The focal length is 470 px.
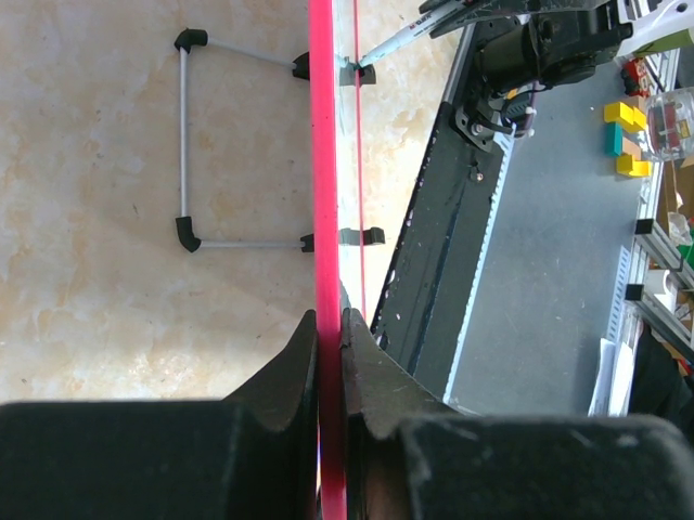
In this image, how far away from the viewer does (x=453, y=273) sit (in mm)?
511

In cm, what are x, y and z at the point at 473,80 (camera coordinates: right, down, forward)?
(14.3, -20.3, 53.3)

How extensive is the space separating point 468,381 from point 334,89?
459mm

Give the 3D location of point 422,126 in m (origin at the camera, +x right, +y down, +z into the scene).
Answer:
(0.078, -0.140, 0.493)

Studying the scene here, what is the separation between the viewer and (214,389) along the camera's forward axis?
33.9cm

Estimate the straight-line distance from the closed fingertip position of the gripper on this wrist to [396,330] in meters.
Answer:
0.316

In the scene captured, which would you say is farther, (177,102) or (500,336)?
(500,336)

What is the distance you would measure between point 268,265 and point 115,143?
0.139m

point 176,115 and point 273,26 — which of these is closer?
point 176,115

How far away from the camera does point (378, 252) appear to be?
449 mm

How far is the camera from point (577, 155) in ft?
2.308

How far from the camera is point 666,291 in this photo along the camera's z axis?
88.9 centimetres

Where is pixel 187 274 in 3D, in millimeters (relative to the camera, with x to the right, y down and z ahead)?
(-113, 10, 328)

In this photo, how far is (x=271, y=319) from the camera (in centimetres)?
37.1

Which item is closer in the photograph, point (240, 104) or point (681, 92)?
point (240, 104)

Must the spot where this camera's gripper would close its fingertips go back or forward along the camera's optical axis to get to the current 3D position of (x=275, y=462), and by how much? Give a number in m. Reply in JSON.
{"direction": "back", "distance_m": 0.102}

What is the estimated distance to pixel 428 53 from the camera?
50.3cm

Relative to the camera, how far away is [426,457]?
34 mm

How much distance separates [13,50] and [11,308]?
15.1 centimetres

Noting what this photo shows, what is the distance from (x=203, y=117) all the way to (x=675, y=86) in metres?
1.055

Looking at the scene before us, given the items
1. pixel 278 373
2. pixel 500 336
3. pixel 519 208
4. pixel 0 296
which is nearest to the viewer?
pixel 278 373

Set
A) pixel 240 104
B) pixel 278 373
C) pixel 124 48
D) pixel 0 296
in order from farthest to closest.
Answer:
pixel 240 104, pixel 124 48, pixel 0 296, pixel 278 373

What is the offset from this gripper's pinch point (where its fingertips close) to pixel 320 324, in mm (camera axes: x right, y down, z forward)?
(-2, -3, -27)

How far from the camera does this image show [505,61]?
50.7 cm

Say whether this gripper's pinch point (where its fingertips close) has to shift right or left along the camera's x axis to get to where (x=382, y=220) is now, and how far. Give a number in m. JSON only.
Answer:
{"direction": "right", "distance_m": 0.038}

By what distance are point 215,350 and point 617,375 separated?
678 millimetres

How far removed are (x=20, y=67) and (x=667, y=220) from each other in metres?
1.701
